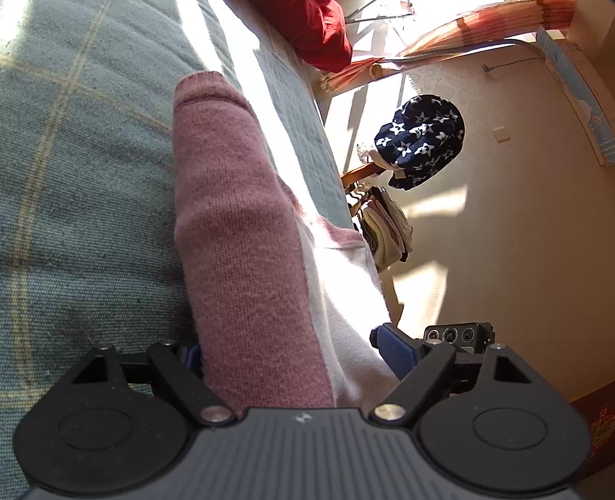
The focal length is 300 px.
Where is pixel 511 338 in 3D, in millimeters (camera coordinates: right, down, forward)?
(1025, 434, 1188)

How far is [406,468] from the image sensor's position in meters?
0.04

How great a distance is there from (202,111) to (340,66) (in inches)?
33.01

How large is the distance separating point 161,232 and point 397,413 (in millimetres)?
141

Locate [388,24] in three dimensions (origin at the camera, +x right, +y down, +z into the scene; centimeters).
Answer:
(61.7, -169.7, 169.9)

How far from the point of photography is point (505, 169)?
50.65 inches

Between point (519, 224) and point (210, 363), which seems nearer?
point (210, 363)

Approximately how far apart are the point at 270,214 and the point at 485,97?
1.85 m

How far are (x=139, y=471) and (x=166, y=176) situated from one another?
159 millimetres

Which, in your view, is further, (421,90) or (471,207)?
(421,90)

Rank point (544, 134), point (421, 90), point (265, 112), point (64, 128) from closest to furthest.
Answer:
1. point (64, 128)
2. point (265, 112)
3. point (544, 134)
4. point (421, 90)

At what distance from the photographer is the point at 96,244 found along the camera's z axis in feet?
0.35

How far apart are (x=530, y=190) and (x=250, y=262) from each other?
1.66 meters

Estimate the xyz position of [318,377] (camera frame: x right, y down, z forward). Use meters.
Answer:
(0.004, 0.046, 0.101)

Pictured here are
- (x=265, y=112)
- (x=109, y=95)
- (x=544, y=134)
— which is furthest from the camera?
(x=544, y=134)

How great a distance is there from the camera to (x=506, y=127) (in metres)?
1.29

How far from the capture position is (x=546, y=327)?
110.3 centimetres

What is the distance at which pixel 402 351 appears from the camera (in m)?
0.11

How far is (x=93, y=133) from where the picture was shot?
113 millimetres

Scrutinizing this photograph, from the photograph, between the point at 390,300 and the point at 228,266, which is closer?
the point at 228,266

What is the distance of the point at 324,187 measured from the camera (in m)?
0.48

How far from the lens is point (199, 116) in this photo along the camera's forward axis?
0.401ft

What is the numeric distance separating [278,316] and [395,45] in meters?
2.24
